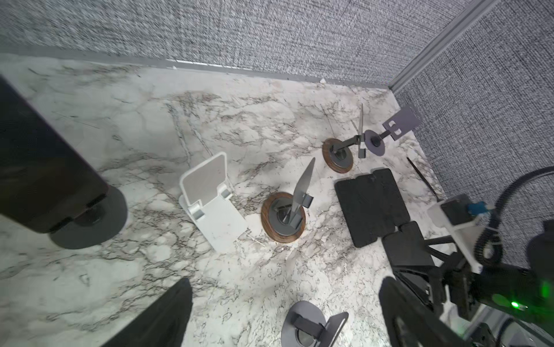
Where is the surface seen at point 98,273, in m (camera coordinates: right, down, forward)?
(-0.244, 0.116, 0.251)

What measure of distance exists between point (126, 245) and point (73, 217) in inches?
2.90

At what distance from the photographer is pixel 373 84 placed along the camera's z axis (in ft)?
2.383

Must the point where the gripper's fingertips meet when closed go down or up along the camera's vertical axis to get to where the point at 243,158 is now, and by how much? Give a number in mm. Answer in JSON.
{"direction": "up", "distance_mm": 88}

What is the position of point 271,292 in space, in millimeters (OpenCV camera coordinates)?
(-24, 180, 326)

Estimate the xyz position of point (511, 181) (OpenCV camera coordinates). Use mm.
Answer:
(657, 8, 562)

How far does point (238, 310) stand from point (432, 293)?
281mm

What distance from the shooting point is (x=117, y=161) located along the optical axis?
0.998 feet

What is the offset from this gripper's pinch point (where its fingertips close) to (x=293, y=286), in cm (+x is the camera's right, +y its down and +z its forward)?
(1.4, 12.9, 25.0)

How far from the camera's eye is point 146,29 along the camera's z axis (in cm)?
37.5

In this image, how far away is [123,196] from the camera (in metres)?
0.290

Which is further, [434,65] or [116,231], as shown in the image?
[434,65]

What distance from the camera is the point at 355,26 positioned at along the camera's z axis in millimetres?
523

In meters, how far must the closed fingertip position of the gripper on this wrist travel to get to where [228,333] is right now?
0.262

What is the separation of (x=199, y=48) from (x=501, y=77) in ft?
2.687

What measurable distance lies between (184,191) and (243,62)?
0.395 metres

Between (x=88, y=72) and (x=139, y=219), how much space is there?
0.265m

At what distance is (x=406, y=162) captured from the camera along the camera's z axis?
0.623m

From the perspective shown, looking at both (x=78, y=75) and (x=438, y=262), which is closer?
(x=78, y=75)

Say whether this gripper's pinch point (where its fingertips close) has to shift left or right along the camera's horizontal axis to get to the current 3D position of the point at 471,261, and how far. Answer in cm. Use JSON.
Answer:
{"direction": "right", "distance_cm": 25.2}

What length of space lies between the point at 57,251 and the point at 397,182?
2.298ft

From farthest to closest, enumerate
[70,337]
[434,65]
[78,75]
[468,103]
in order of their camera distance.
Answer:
1. [434,65]
2. [468,103]
3. [78,75]
4. [70,337]

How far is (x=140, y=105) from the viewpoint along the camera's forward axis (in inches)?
13.80

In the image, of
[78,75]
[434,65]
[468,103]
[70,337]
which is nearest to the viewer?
[70,337]

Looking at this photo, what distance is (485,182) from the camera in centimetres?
61.1

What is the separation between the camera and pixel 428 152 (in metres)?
0.741

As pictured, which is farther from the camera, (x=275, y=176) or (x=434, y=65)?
(x=434, y=65)
